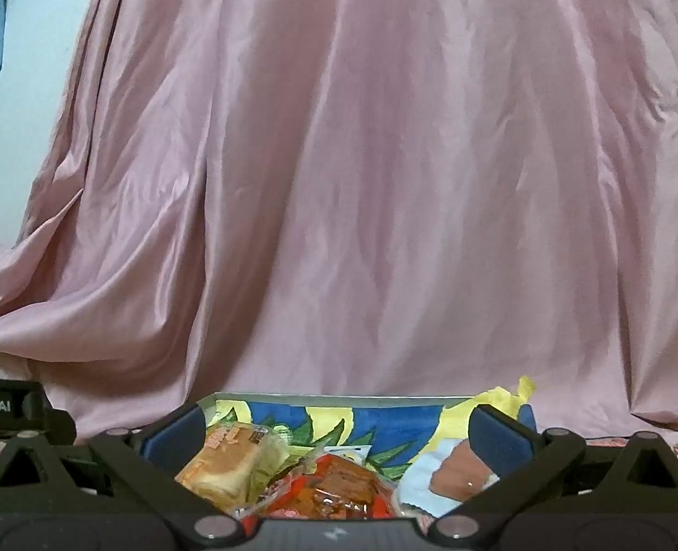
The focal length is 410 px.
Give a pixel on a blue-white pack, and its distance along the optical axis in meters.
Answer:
(443,475), 0.208 meters

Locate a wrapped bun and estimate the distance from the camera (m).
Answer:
(227, 459), 0.263 m

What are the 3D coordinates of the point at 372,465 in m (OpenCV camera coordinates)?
(0.030, 0.168, 0.337)

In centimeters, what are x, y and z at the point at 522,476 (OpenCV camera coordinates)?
(3.5, 3.8, 6.6)

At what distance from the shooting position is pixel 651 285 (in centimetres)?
43.5

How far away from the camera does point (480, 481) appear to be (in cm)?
19.5

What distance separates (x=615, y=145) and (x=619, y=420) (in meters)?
0.390

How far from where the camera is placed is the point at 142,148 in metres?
0.546

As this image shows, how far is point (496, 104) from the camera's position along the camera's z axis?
447 millimetres

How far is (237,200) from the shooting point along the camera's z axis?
48.6 centimetres

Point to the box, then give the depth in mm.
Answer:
(332, 399), 443 mm

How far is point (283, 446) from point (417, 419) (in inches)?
6.00

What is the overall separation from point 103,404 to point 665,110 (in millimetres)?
840

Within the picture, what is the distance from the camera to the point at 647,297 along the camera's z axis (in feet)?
1.444

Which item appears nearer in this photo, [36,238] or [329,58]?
[36,238]

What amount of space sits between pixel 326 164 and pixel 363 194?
0.270ft

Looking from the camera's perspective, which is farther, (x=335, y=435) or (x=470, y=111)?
(x=470, y=111)

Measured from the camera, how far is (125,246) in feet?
1.648

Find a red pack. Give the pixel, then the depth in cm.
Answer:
[332,489], 22.5 cm

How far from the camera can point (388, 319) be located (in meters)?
0.509

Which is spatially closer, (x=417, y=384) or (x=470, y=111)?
(x=470, y=111)
